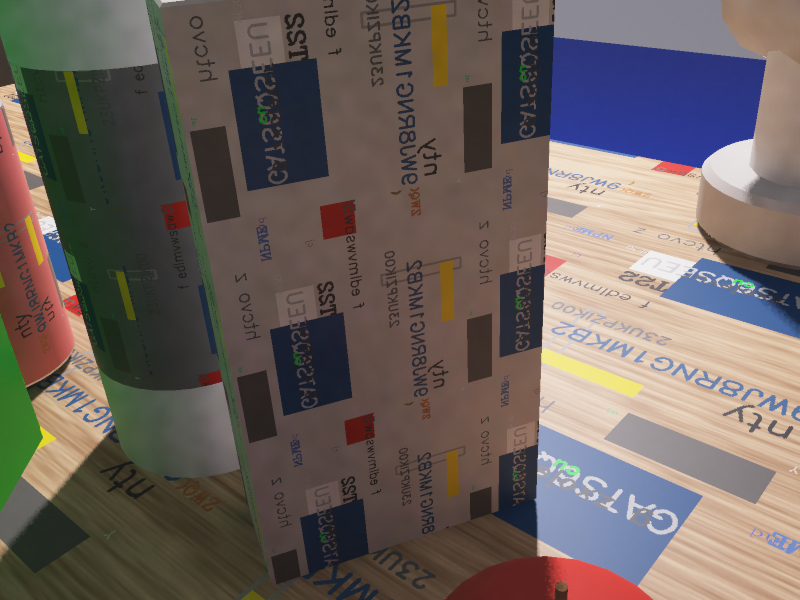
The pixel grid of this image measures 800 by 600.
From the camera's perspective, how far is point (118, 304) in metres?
0.263

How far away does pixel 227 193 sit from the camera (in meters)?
0.189

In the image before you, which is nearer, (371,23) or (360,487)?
(371,23)

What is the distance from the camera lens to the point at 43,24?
0.219m

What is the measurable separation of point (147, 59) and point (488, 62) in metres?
0.097

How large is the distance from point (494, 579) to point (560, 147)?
1.494 feet

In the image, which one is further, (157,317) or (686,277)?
(686,277)

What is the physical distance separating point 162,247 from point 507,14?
0.417ft

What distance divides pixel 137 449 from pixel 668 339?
0.754 ft

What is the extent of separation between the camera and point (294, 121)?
18.7cm

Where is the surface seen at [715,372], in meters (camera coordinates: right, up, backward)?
(0.132, -0.030, -0.337)

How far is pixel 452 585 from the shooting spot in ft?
0.815

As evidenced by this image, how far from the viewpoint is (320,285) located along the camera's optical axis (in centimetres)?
20.9

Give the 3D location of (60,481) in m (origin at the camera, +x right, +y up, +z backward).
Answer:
(-0.127, -0.068, -0.300)

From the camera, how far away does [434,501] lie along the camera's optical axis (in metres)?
0.260

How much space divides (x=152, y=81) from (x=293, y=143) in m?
0.065

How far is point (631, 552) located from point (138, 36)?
214 millimetres

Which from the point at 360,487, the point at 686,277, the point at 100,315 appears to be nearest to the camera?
the point at 360,487

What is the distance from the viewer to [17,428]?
30.4 cm

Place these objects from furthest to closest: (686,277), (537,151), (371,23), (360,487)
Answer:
(686,277) → (360,487) → (537,151) → (371,23)

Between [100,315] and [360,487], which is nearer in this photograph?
[360,487]

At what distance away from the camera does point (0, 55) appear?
0.836 metres

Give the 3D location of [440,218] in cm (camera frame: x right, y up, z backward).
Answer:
(1.1, 2.2, -21.3)
